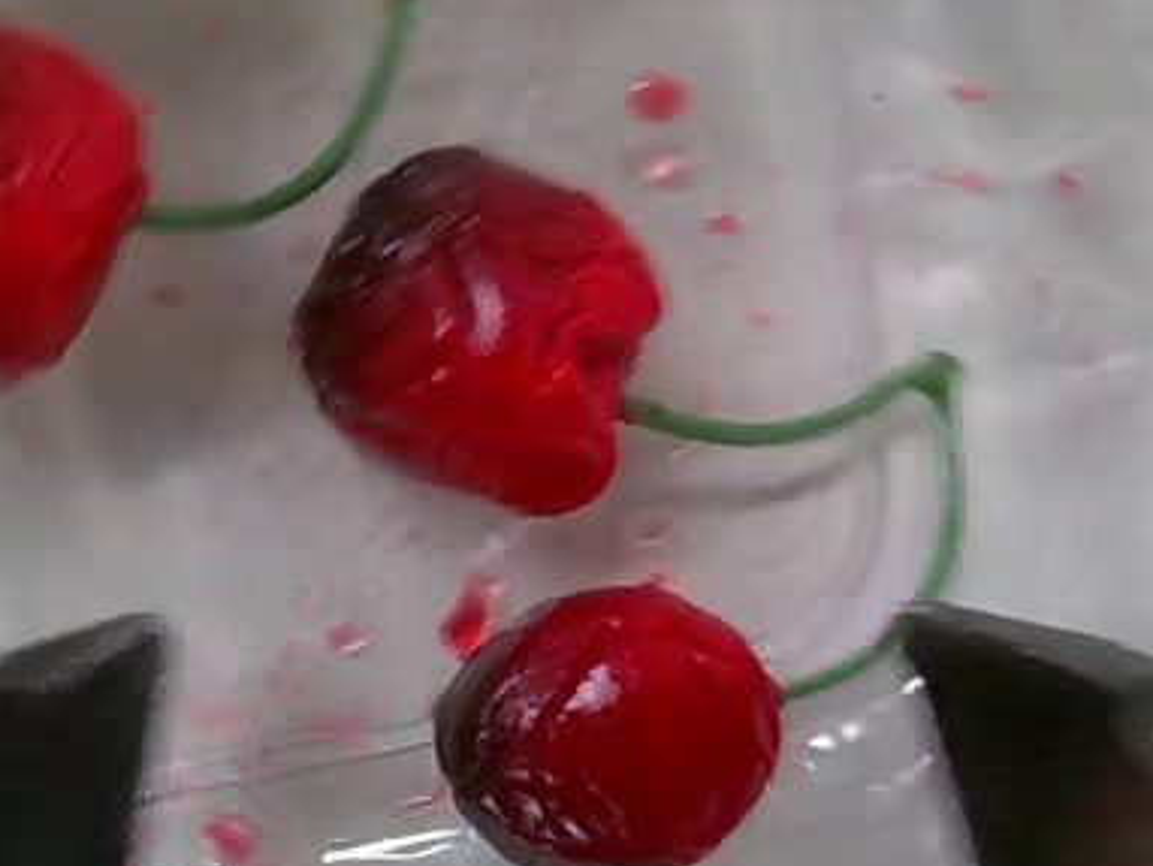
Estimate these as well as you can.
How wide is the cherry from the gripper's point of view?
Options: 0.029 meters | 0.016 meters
0.029 meters
